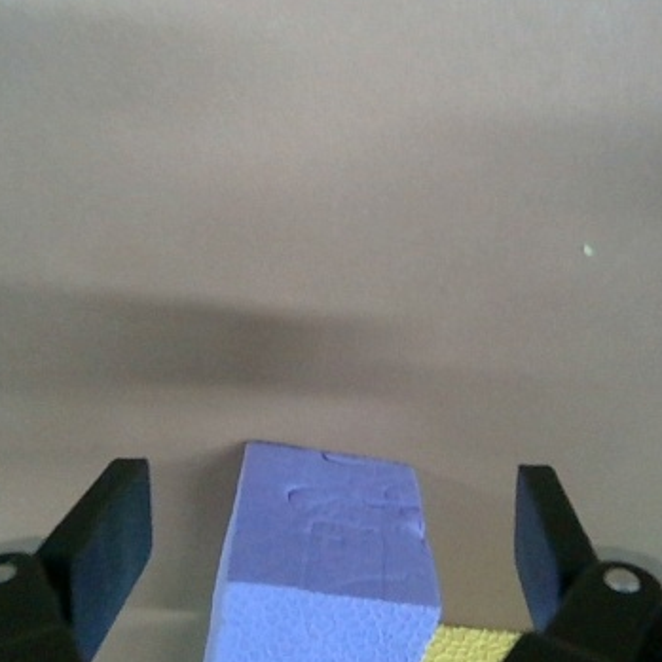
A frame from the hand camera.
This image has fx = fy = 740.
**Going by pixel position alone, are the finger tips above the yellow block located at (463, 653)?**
yes

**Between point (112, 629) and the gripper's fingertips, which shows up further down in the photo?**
point (112, 629)

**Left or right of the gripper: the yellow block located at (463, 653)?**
right

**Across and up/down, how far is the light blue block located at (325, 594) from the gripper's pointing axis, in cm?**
left 0.3 centimeters, down 3.1 centimeters

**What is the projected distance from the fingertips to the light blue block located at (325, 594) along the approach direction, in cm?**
approximately 1.8 centimeters

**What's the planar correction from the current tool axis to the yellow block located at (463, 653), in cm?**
right 4.1 centimeters, down 10.3 centimeters

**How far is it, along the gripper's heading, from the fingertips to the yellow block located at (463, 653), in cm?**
approximately 9.9 centimeters

